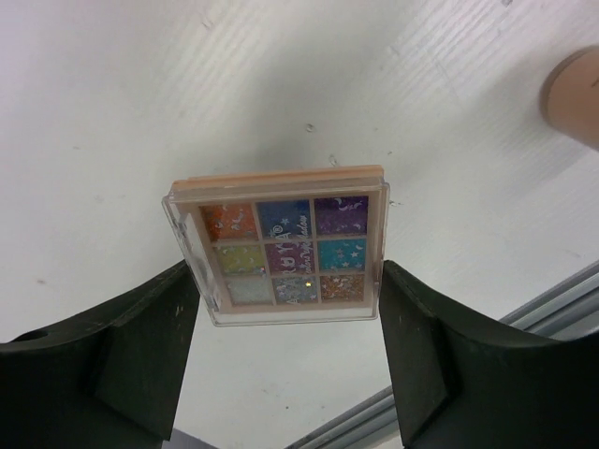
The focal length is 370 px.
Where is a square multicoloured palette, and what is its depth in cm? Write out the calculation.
Position in the image: (282, 247)
Opposite edges: (184, 255), (382, 241)
Apparent span = √((382 − 184)² + (255 − 241)²) = 198 px
Real span ≈ 7.3 cm
Depth = focal length × real span / apparent span = 370 × 7.3 / 198 = 13.6 cm
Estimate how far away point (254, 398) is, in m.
0.286
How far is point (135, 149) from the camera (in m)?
0.183
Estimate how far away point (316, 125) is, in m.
0.174
